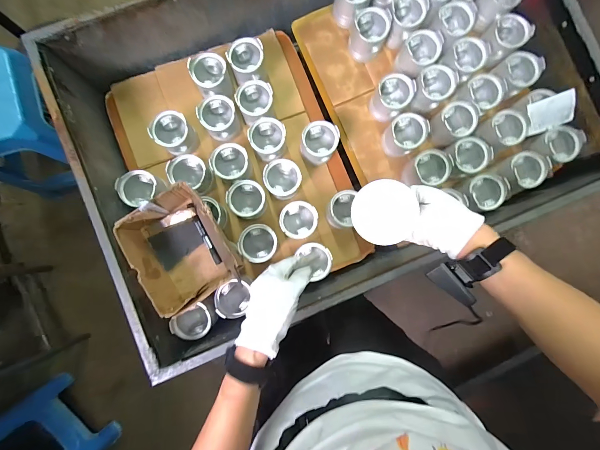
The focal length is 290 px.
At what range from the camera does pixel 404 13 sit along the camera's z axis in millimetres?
708

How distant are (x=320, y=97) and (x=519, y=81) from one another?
0.478m

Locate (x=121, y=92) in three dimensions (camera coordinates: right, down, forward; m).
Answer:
(-0.463, -0.342, 0.740)

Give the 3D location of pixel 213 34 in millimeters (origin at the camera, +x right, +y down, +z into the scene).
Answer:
(-218, -479, 719)

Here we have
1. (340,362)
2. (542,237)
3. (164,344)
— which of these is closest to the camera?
(340,362)

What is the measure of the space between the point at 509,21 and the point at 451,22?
13.3 cm

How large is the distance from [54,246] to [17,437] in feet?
2.288

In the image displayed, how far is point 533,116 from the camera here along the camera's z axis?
65.0 centimetres

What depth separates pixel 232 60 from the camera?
0.686 meters

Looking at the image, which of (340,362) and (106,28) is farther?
(106,28)

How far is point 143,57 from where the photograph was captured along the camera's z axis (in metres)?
0.721

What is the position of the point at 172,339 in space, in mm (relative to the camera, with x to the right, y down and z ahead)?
(-265, 238, 596)

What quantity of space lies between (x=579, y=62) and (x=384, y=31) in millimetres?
430

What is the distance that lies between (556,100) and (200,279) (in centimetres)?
87.6

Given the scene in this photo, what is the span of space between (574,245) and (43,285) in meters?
2.308

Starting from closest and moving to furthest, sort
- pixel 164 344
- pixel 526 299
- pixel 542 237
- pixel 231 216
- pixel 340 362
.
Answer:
1. pixel 526 299
2. pixel 340 362
3. pixel 164 344
4. pixel 231 216
5. pixel 542 237

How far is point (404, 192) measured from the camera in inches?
14.52

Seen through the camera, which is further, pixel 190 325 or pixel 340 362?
pixel 190 325

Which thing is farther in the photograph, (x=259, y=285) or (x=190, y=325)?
(x=190, y=325)

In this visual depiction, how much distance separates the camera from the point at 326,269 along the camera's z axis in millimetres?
644

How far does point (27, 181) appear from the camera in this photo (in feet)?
3.815

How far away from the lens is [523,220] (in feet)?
1.922

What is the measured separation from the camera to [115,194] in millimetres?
639
